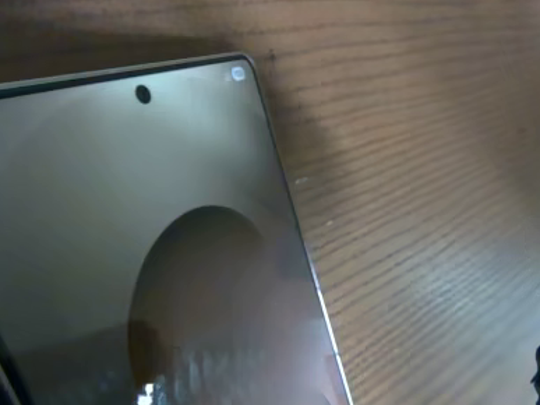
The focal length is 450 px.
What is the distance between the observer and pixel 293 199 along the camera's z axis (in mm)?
130

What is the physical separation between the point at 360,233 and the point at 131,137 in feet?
0.26

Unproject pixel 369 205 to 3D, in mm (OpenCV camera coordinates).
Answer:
(33, 1, 149)

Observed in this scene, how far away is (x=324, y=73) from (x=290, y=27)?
0.02m

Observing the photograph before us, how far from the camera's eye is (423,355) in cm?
17.0

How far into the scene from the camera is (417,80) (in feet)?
0.53

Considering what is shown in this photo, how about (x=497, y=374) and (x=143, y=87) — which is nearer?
(x=143, y=87)

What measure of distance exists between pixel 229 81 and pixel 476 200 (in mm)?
130

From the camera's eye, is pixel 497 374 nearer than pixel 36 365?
No

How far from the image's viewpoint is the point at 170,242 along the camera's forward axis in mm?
102

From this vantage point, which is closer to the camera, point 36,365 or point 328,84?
point 36,365

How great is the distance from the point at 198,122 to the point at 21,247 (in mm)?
44

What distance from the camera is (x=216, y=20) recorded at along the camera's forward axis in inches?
4.51

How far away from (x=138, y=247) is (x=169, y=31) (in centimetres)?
5.0

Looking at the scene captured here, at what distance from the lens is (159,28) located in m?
0.11

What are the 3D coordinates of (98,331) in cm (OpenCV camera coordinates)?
(-3.3, 2.5, 9.2)

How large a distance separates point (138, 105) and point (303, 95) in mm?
51

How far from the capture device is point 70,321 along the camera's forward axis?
8.9cm

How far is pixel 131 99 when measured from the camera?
0.317 feet

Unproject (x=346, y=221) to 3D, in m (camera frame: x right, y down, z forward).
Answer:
(0.025, 0.006, 0.143)

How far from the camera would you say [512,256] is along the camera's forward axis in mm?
211

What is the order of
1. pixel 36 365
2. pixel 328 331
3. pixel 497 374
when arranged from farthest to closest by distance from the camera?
pixel 497 374 > pixel 328 331 > pixel 36 365

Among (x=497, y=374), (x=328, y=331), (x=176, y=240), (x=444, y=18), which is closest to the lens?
(x=176, y=240)
